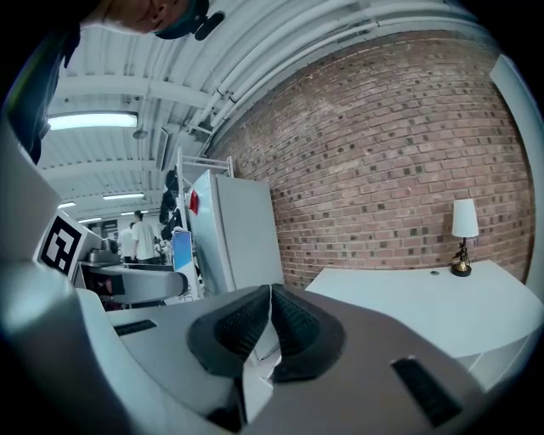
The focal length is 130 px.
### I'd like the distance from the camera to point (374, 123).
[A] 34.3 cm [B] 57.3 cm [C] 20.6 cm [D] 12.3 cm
[B]

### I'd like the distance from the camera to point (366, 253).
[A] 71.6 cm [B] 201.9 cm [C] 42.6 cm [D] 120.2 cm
[A]

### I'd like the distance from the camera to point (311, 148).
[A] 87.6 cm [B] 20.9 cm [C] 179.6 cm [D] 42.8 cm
[A]

